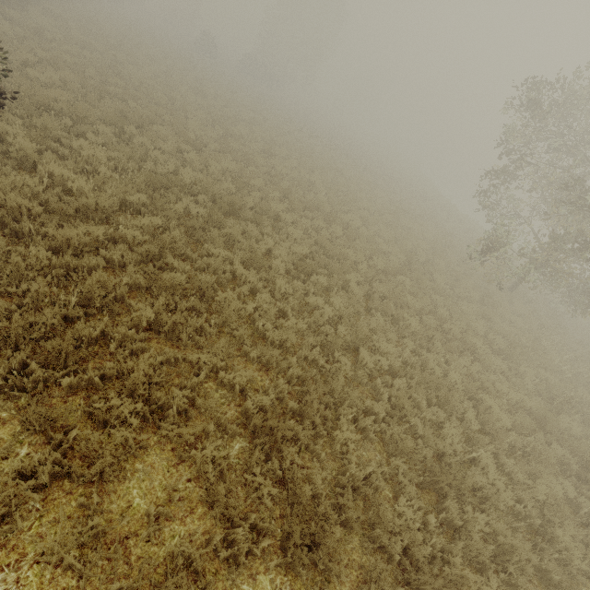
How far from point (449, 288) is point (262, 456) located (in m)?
12.6

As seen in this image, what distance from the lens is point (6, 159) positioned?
700cm

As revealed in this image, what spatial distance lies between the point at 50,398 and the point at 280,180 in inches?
482

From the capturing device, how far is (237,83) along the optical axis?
33.9 metres

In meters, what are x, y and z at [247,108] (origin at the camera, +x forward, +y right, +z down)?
(24.77, -3.99, -15.67)

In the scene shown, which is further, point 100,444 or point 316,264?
point 316,264

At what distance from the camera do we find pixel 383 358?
707 cm

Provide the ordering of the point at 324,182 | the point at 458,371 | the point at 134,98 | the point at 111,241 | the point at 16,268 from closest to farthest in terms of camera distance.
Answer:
1. the point at 16,268
2. the point at 111,241
3. the point at 458,371
4. the point at 134,98
5. the point at 324,182

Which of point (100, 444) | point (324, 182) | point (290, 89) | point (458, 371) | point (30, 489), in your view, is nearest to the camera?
point (30, 489)

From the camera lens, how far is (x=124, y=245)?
621 cm

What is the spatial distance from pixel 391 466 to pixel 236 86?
112ft

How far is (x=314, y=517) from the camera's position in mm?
3887

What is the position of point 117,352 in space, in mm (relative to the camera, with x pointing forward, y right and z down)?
(4711, -2834, 920)

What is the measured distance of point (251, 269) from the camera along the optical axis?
7547 millimetres

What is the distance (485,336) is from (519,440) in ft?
15.3

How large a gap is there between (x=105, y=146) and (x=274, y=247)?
6422 mm

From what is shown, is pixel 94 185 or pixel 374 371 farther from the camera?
pixel 94 185

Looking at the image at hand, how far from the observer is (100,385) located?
418 cm

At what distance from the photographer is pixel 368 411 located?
20.0 feet

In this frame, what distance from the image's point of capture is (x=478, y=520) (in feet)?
16.0

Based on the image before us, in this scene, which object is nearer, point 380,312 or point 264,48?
point 380,312
